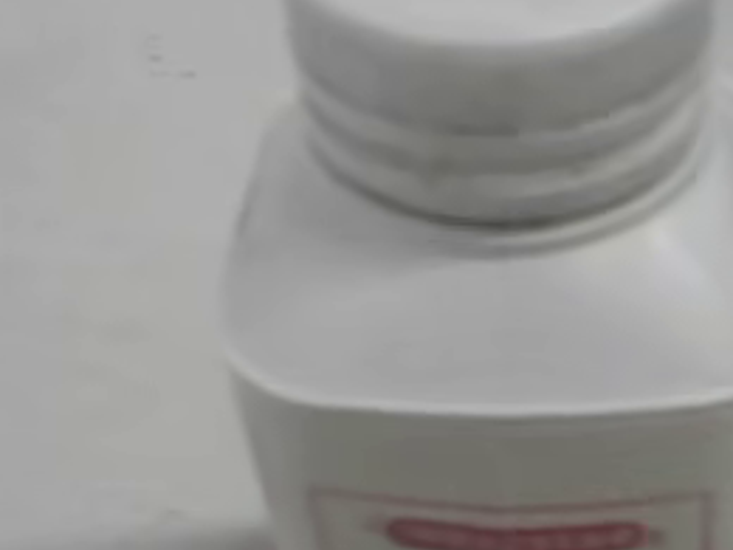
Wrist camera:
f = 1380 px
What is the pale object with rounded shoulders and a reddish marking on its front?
It is a white bottle with a cap on it.
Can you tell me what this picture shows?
It is a blurry close-up of a white bottle with a round ridged cap and a red-bordered label, set against a plain pale background.
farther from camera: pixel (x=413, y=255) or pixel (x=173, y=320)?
Pixel (x=173, y=320)
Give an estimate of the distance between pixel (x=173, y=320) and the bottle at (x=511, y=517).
6.0 inches
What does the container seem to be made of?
White plastic, it seems.
